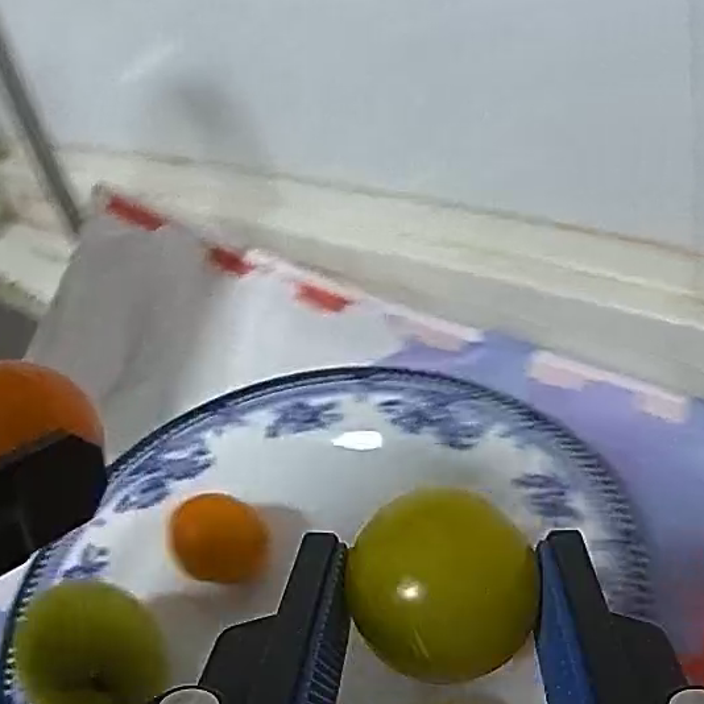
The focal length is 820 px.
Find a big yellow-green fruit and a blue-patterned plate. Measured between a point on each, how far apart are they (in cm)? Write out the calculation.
Big yellow-green fruit: pixel (439, 575), depth: about 10.8 cm
Blue-patterned plate: pixel (322, 444), depth: about 30.6 cm
Offset in the image plane: about 4.5 cm
Depth offset = 30.6 - 10.8 = 19.8 cm
Total distance = sqrt(offset in the image plane^2 + depth offset^2) = sqrt(4.5^2 + 19.8^2) = 20.3 cm
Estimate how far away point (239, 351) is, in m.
0.341
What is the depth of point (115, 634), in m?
0.215
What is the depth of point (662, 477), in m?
0.269
